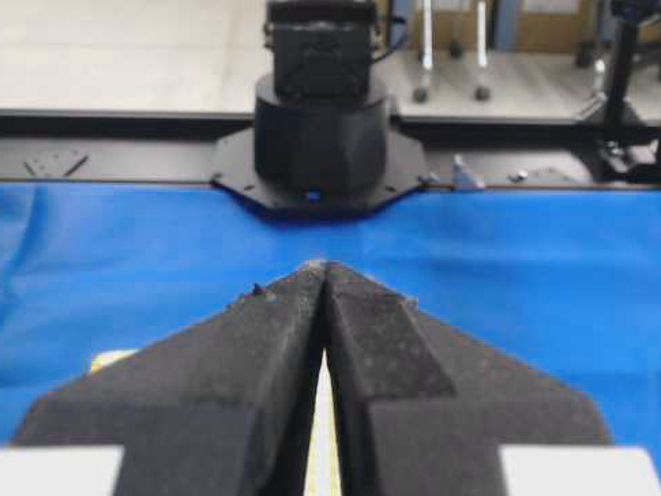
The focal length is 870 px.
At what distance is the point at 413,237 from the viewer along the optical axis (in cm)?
73.8

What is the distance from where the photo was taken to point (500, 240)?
73.4 centimetres

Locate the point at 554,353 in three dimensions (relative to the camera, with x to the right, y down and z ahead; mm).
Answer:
(34, 16, 132)

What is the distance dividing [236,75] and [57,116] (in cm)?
245.1

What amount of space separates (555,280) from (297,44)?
28.4 centimetres

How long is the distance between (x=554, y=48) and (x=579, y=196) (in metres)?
2.903

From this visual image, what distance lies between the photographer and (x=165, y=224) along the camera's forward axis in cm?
74.6

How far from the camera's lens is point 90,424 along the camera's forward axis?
67 mm

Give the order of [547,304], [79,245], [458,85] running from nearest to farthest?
1. [547,304]
2. [79,245]
3. [458,85]

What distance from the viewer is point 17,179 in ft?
2.631

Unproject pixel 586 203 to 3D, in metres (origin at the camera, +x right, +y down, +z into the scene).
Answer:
(0.230, -0.040, 0.783)

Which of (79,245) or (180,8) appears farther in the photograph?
(180,8)

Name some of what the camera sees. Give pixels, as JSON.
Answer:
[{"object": "towel", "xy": [319, 480]}]

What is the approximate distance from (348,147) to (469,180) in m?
0.129

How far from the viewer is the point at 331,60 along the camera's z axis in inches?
28.75

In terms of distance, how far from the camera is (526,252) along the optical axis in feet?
2.359

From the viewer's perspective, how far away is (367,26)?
715 millimetres

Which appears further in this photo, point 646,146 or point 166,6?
point 166,6
